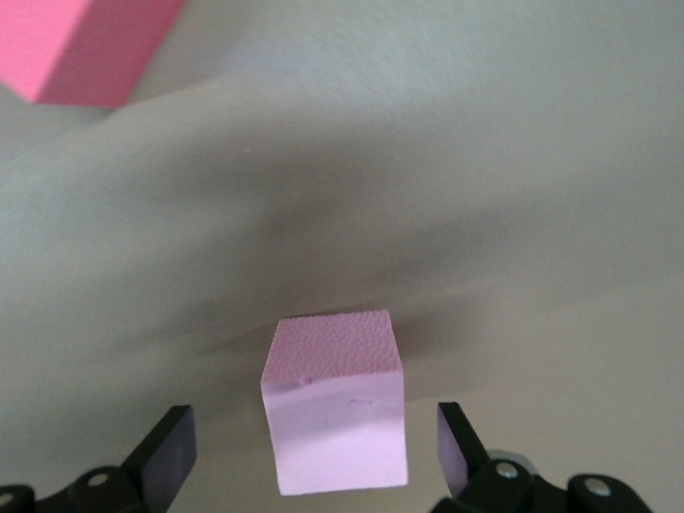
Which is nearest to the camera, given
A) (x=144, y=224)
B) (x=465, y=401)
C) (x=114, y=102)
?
(x=114, y=102)

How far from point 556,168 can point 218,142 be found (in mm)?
161

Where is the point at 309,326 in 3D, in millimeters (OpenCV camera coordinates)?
(-18, 35, 214)

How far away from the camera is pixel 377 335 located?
19.8 cm

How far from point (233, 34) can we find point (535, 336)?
8.44 inches

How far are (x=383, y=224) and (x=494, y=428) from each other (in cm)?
14.6

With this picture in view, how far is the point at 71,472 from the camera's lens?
0.26 m

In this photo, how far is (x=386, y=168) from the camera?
19.8cm

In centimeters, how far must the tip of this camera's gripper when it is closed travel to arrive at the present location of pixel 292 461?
3.8

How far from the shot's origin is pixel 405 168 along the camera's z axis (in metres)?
0.20

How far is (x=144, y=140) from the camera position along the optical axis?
19.3 cm

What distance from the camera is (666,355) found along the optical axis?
23.2 cm

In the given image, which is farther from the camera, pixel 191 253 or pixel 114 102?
pixel 191 253

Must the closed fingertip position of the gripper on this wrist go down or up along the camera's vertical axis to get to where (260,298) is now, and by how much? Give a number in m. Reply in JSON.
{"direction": "up", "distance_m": 0.038}

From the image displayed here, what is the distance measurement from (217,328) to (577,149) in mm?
204

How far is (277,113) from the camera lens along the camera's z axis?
18.9 centimetres

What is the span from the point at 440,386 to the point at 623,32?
0.19 m

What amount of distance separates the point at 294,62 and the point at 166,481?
16.7 cm

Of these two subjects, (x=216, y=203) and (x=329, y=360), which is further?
(x=216, y=203)

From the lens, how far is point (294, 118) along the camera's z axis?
0.622ft

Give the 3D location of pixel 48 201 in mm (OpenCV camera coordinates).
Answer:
(-146, -28, 202)

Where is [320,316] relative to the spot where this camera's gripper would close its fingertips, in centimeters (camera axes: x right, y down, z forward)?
(-0.2, -2.8, 5.8)

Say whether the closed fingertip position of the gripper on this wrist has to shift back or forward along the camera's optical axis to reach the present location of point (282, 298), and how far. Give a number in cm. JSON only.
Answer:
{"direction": "forward", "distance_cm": 5.7}

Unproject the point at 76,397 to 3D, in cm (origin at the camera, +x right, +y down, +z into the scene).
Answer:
(-15.8, 8.2, 24.1)

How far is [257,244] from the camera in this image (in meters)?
0.21

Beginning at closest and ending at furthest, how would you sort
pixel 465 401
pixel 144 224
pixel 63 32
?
pixel 63 32, pixel 144 224, pixel 465 401

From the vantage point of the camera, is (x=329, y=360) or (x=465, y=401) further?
(x=465, y=401)
